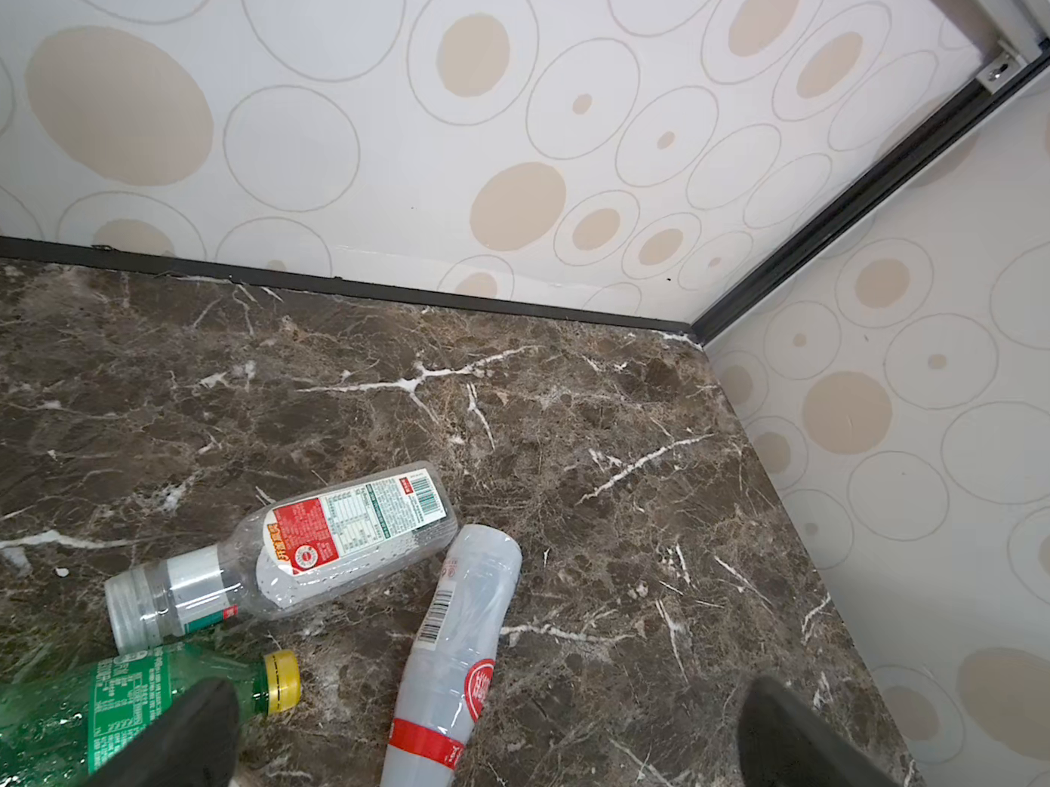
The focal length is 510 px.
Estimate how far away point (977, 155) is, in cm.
56.2
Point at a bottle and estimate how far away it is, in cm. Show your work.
Pixel: (455, 644)
Opposite edges: (398, 693), (480, 714)
Span in pixels = sqrt((480 - 398)**2 + (714 - 693)**2) = 85 px
Physical span ~ 5.3 cm
Depth = focal length * physical span / span in pixels = 510 * 5.3 / 85 = 31.8 cm
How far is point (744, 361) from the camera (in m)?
0.79
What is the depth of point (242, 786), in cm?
23.7
